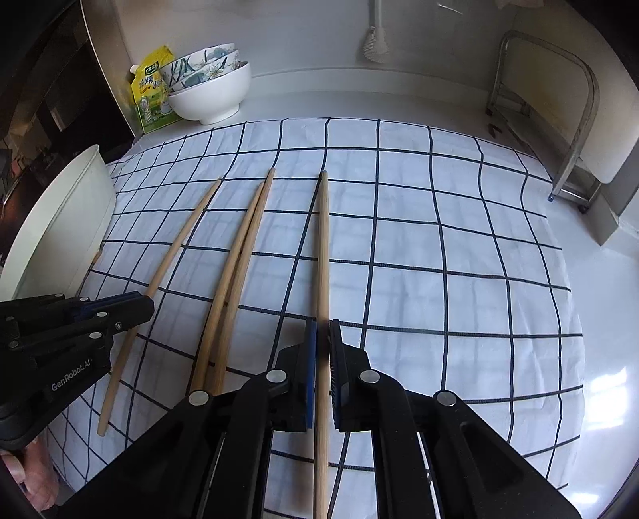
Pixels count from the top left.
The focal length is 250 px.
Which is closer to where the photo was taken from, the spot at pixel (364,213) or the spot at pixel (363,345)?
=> Of the two, the spot at pixel (364,213) and the spot at pixel (363,345), the one nearest the camera is the spot at pixel (363,345).
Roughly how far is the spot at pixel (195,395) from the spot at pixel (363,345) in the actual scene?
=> Measured point to point, the spot at pixel (195,395) and the spot at pixel (363,345) are 0.089 m apart.
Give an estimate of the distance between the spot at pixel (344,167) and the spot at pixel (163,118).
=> The spot at pixel (344,167) and the spot at pixel (163,118) sit about 0.419 m from each other.
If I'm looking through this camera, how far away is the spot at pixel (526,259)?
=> The spot at pixel (526,259) appears at a camera distance of 0.136 m.
